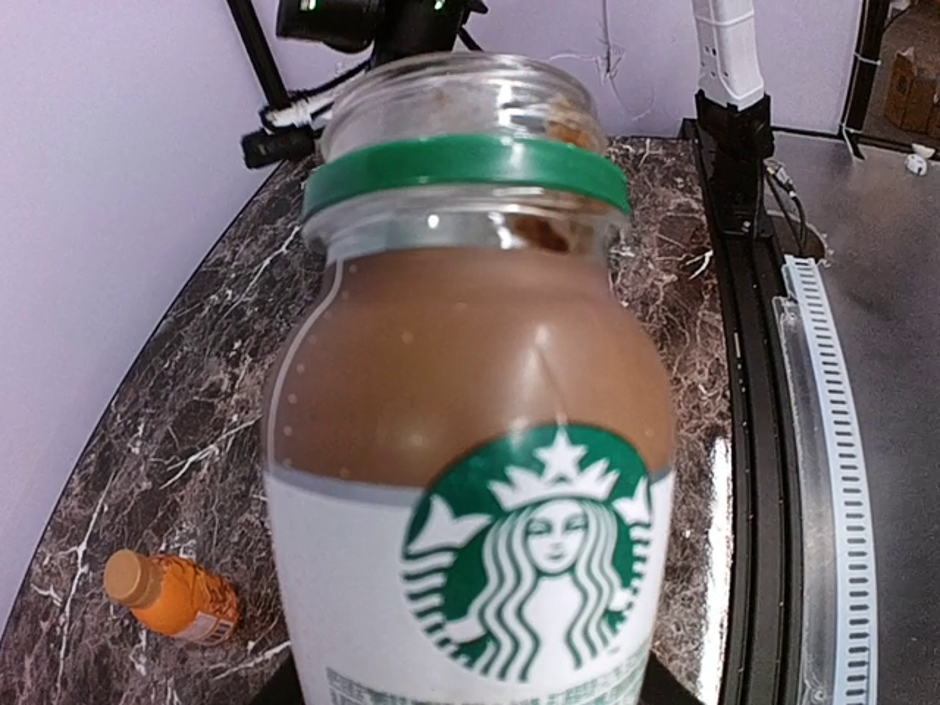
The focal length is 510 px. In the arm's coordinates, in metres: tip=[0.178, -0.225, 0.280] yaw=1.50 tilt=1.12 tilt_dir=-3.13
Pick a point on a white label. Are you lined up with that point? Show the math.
White label: at (501, 586)
Spot straight below the gripper: (470, 621)
Offset right in the picture ≈ 0.011 m
Offset up in the picture ≈ -0.006 m (as if seen from straight overhead; perspective puts the point's pixel above the landing spot)
Picture right, in the arm's axes = (cos(yaw), sin(yaw)) = (cos(1.50), sin(1.50)) = (0.071, 0.997)
Picture up, in the arm's axes = (-sin(yaw), cos(yaw)) = (-0.997, 0.071)
Move = offset right × picture right + offset up × picture up = 0.011 × (0.071, 0.997) + (-0.006) × (-0.997, 0.071) = (0.007, 0.011) m
New position = tip + move = (0.178, -0.225) + (0.007, 0.011) = (0.185, -0.214) m
Length of the move = √(0.007² + 0.011²) = 0.013 m
Lined up (within 0.02 m)? 0.013 < 0.02, so yes
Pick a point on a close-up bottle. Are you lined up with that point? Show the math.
Close-up bottle: at (467, 410)
Spot straight below the gripper: (470, 621)
Offset right in the picture ≈ 0.010 m
Offset up in the picture ≈ 0.009 m
Picture right, in the arm's axes = (cos(yaw), sin(yaw)) = (cos(1.50), sin(1.50)) = (0.071, 0.997)
Picture up, in the arm's axes = (-sin(yaw), cos(yaw)) = (-0.997, 0.071)
Move = offset right × picture right + offset up × picture up = 0.010 × (0.071, 0.997) + 0.009 × (-0.997, 0.071) = (-0.008, 0.011) m
New position = tip + move = (0.178, -0.225) + (-0.008, 0.011) = (0.170, -0.214) m
Length of the move = √((-0.008)² + 0.011²) = 0.014 m
Lined up (within 0.02 m)? 0.014 < 0.02, so yes
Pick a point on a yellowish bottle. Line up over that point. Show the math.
Yellowish bottle: at (174, 595)
Spot straight below the gripper: (470, 621)
Offset right in the picture ≈ -0.243 m
Offset up in the picture ≈ 0.038 m
Picture right, in the arm's axes = (cos(yaw), sin(yaw)) = (cos(1.50), sin(1.50)) = (0.071, 0.997)
Picture up, in the arm's axes = (-sin(yaw), cos(yaw)) = (-0.997, 0.071)
Move = offset right × picture right + offset up × picture up = -0.243 × (0.071, 0.997) + 0.038 × (-0.997, 0.071) = (-0.055, -0.240) m
New position = tip + move = (0.178, -0.225) + (-0.055, -0.240) = (0.123, -0.465) m
Length of the move = √((-0.055)² + (-0.240)²) = 0.246 m
Lined up to begin with (within 0.02 m)? 0.246 ≥ 0.02, so no
